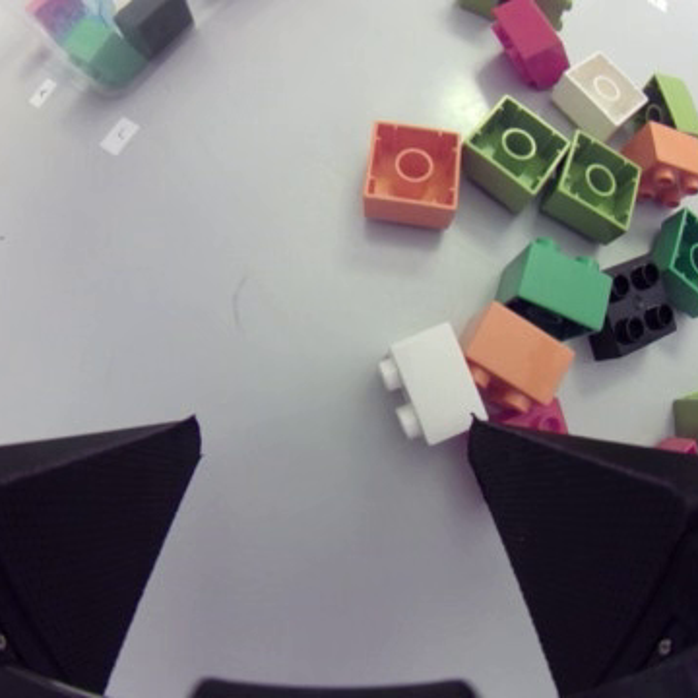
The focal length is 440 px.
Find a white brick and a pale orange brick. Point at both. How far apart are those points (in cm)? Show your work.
White brick: pixel (433, 388), depth ≈ 12.2 cm
Pale orange brick: pixel (518, 353), depth ≈ 12.1 cm
Offset across the image ≈ 2.8 cm
Depth offset = 12.2 - 12.1 = 0.1 cm
Distance = √(offset across the image² + depth offset²) = √(2.8² + 0.1²) = 2.8 cm
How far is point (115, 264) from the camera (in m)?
0.171
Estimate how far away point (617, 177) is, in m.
0.143
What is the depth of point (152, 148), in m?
0.179
